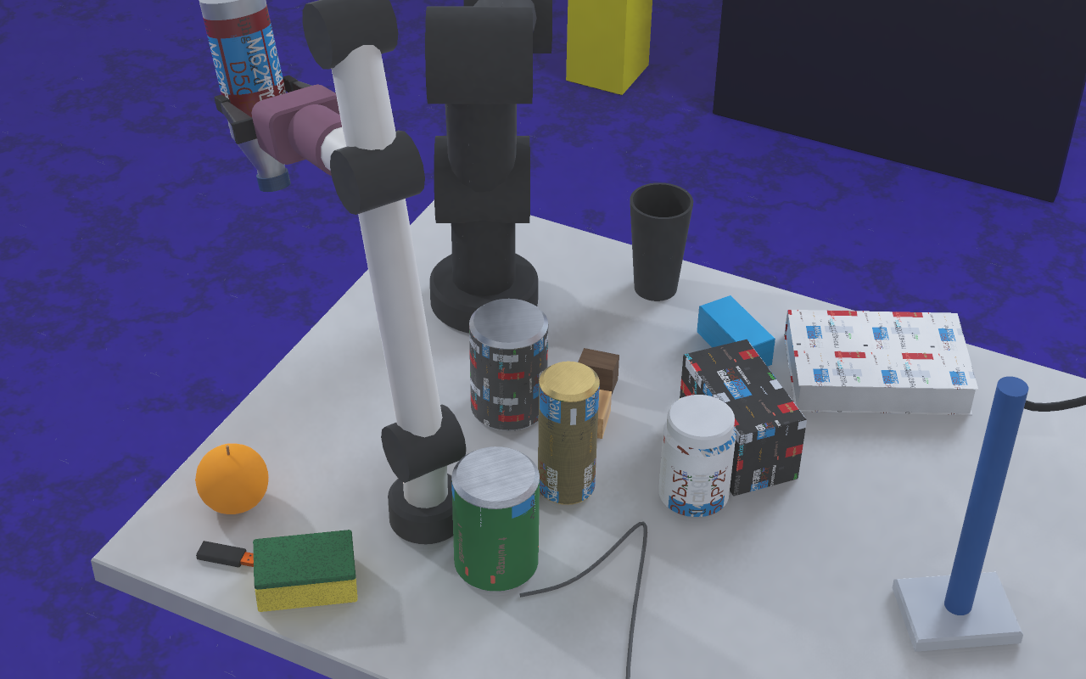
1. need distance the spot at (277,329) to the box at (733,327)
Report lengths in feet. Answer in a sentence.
The distance is about 4.5 feet.
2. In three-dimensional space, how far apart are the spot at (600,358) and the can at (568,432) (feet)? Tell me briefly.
Around 0.6 feet, point to point.
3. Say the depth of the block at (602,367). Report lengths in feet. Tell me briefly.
5.4 feet, roughly.
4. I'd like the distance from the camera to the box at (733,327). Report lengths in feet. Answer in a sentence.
I'd estimate 5.5 feet.
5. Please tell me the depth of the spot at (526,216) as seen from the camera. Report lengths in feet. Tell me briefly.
5.4 feet from the camera.
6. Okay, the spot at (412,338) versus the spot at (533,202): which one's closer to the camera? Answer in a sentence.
The closer one is the spot at (412,338).
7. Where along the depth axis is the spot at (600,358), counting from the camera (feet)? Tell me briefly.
Somewhere near 5.4 feet.
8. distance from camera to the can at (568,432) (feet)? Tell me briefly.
4.9 feet, roughly.
